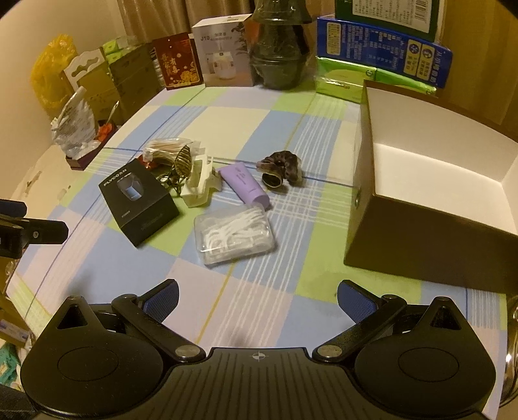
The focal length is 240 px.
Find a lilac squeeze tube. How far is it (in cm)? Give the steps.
Pixel: (244, 186)
Edge pixels: (236, 194), (256, 179)
Size in pixels = √((256 - 236)² + (194 - 179)²) = 25 px
Physical size ≈ 3.2 cm
Depth = focal length · physical size / size in pixels = 240 · 3.2 / 25 = 30.7 cm
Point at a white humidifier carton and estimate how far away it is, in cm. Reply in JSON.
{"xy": [223, 53], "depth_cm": 46.5}
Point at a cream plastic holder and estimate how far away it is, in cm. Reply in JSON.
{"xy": [197, 184], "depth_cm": 31.9}
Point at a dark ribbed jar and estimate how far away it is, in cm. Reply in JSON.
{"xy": [280, 48], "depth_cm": 41.1}
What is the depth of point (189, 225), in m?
0.309
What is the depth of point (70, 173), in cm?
92.3
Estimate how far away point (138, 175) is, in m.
0.316
